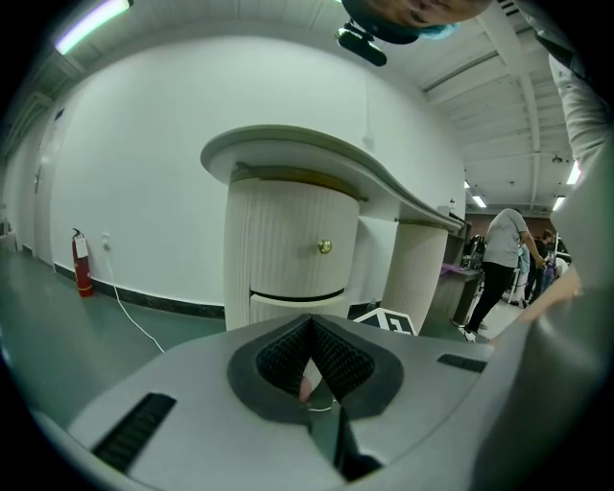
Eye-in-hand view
The distance between the lens and the spot at <310, 208> is 25.4 cm.
The camera is separated from the spot at <214, 174> by 31.0 cm.
The range from the camera to the spot at <411, 157> is 100.0 cm.
A string stretched from the spot at <411, 157> to the spot at <400, 286> would measure 111.7 cm.
